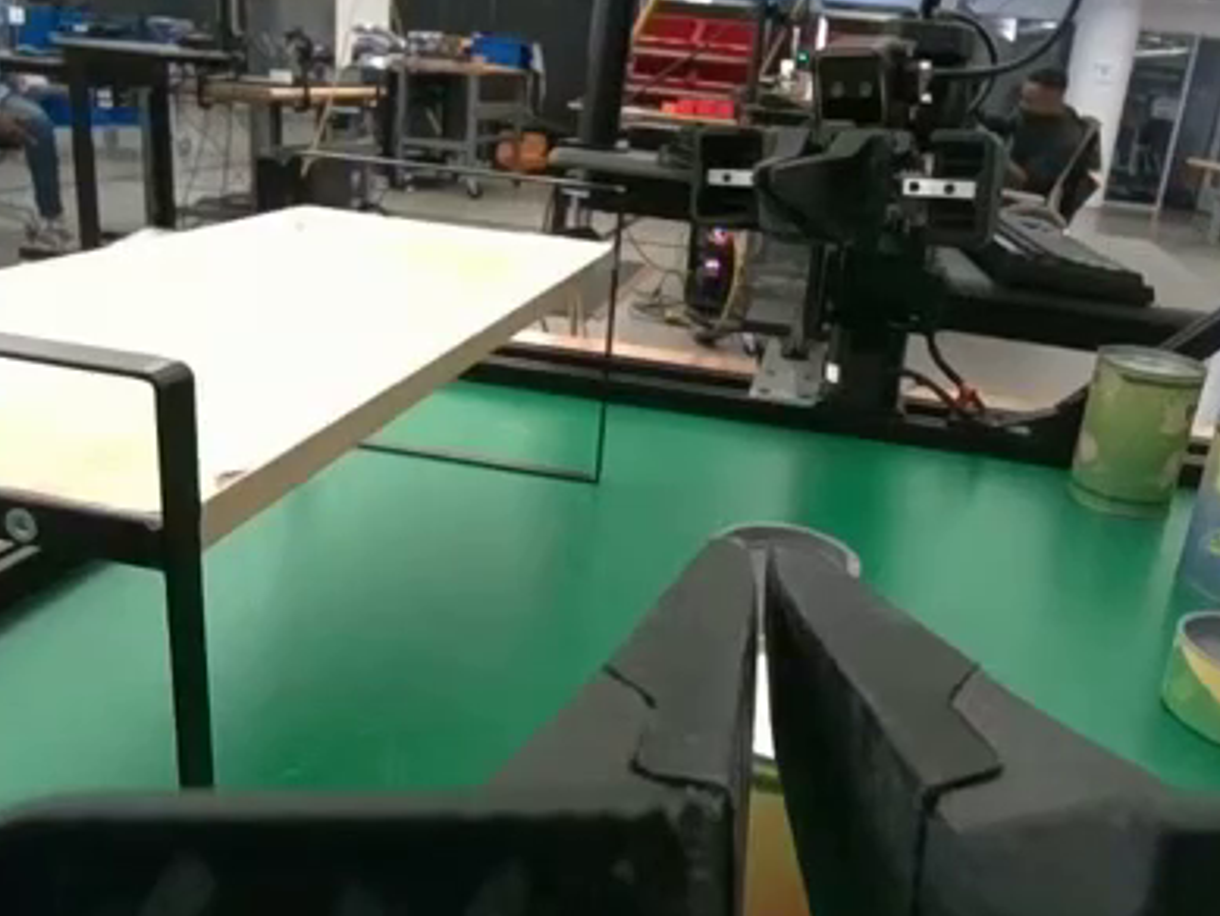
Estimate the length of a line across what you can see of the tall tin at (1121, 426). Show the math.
True size ~ 6.1 cm
Endpoints: (1086, 418), (1186, 443)
Size in the image = sqrt((1186 - 1086)**2 + (443 - 418)**2) = 103 px
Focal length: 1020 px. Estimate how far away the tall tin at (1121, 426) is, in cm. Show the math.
Distance = focal length * true size / size in the image = 1020 * 6.1 / 103 = 60.4 cm
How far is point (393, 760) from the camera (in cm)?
36.6
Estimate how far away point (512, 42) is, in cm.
411.9
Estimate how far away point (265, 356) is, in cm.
34.4
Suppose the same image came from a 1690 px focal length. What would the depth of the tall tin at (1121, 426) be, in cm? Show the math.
Distance = focal length * true size / size in the image = 1690 * 6.1 / 103 = 100.1 cm
